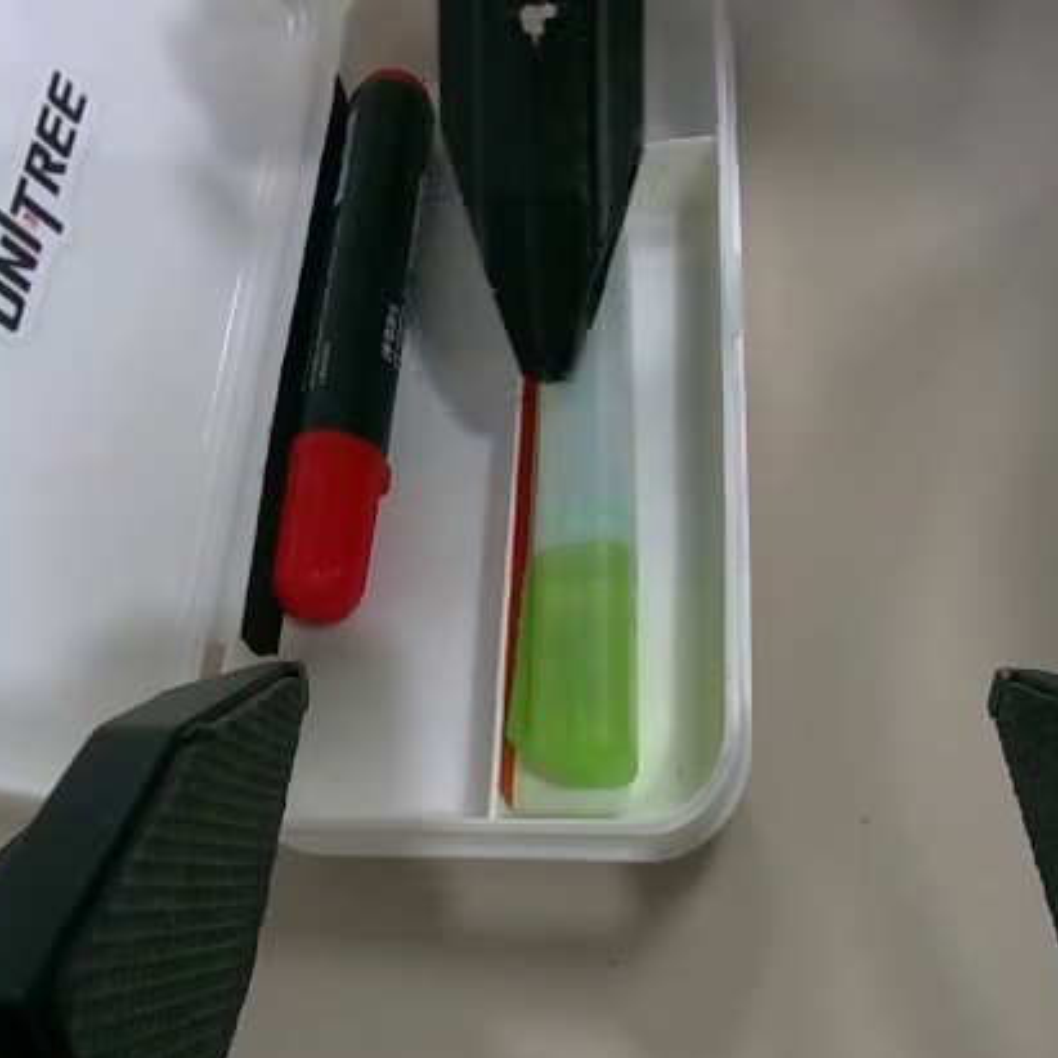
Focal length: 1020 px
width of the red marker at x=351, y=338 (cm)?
1.4cm.
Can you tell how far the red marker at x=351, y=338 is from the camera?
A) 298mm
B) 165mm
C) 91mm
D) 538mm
B
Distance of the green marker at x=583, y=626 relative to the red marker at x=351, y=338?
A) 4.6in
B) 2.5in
B
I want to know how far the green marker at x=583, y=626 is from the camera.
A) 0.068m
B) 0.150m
B
